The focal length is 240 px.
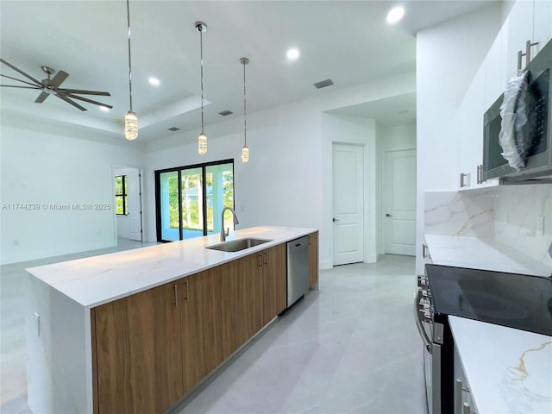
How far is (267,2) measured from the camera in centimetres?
221

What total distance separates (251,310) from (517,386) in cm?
174

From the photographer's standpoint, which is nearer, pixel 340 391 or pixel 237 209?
pixel 340 391

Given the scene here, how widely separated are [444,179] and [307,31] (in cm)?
215

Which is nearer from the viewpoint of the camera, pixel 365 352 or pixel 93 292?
pixel 93 292

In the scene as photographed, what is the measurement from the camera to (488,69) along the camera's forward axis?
59.0 inches

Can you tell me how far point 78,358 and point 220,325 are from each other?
819 mm

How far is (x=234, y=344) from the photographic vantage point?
184 centimetres

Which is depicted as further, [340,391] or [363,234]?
[363,234]

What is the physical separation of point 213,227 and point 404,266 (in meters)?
4.37

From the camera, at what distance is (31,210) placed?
17.3ft

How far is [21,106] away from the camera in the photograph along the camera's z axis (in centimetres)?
474

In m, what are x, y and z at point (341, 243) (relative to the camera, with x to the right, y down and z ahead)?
(1.24, 0.69, 4.54)

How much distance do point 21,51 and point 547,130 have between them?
16.9ft

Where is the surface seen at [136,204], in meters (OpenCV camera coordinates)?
(-4.37, -0.07, 7.55)

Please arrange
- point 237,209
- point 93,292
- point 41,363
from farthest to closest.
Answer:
point 237,209, point 41,363, point 93,292

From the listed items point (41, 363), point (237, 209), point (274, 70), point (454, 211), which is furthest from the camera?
point (237, 209)

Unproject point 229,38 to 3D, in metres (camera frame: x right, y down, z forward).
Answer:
(-0.51, -1.88, 2.68)

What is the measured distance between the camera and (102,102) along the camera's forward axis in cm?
471

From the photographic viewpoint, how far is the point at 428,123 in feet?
8.52

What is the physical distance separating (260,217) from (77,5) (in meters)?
3.80

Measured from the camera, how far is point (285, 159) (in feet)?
15.1

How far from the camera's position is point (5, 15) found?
250 cm
